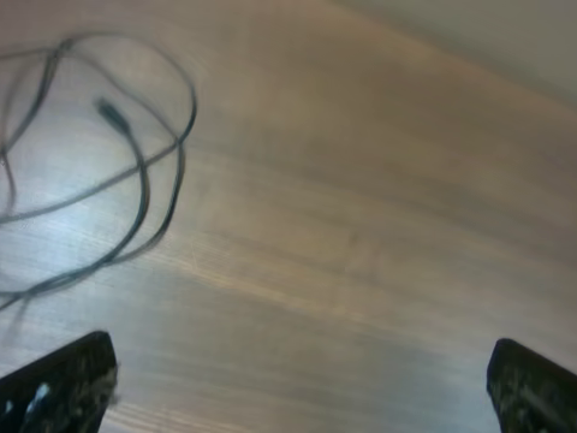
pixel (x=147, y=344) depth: 37 cm
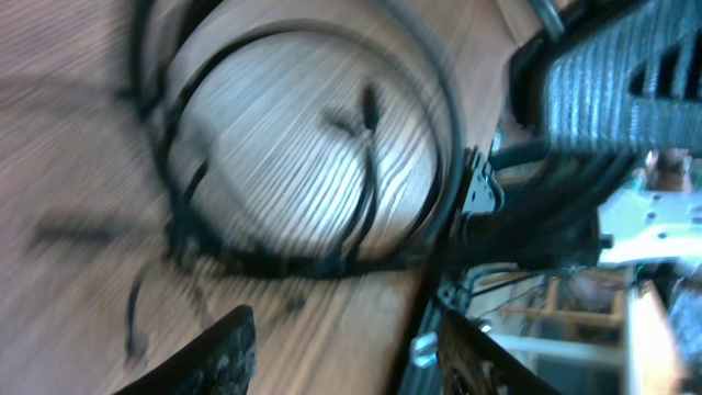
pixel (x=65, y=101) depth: 20 cm
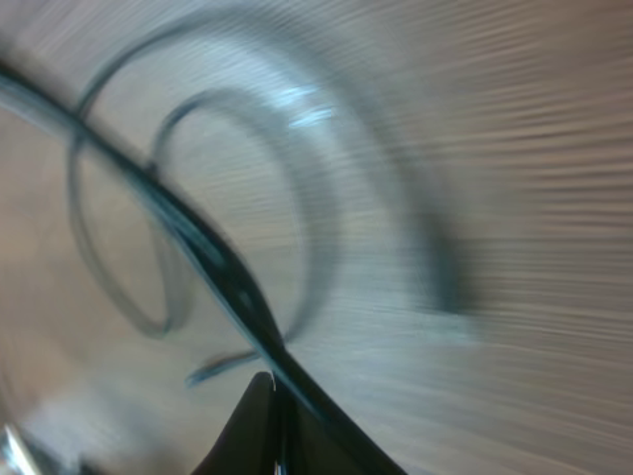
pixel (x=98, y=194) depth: 28 cm
